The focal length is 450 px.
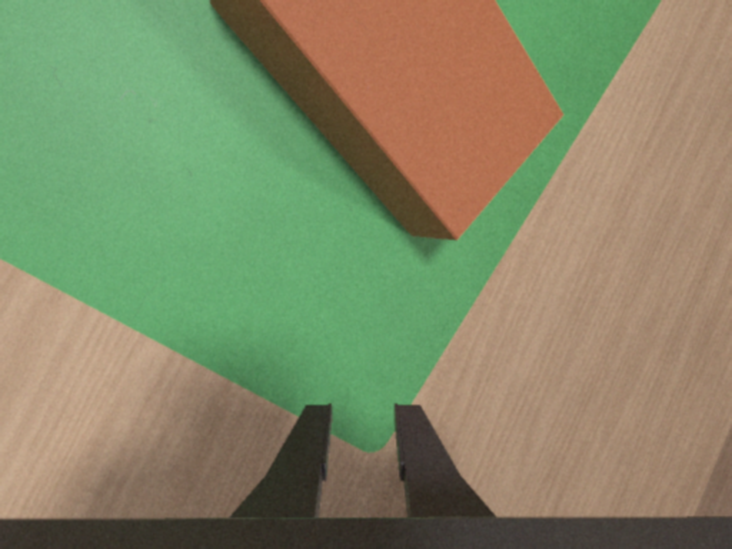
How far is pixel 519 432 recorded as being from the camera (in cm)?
26.9

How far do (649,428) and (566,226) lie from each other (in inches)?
6.70

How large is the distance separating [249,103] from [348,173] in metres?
0.051

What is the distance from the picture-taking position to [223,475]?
0.657 ft

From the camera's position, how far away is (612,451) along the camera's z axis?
30.6 cm

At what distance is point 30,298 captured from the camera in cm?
16.3

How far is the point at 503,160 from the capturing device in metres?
0.191

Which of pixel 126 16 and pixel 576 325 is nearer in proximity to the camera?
pixel 126 16

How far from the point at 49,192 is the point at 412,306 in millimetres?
159

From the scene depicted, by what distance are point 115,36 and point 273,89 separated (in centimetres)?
5.9

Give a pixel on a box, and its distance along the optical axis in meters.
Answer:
[408,96], 0.169 meters

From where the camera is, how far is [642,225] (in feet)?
0.950

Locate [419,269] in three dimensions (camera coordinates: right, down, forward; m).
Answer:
(0.027, -0.003, 0.227)

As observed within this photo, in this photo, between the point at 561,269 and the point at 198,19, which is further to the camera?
the point at 561,269

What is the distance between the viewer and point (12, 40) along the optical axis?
152 mm

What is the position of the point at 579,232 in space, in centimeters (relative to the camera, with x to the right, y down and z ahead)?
(12.7, -2.5, 26.8)

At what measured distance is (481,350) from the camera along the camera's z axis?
9.83 inches

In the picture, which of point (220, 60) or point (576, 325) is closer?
point (220, 60)
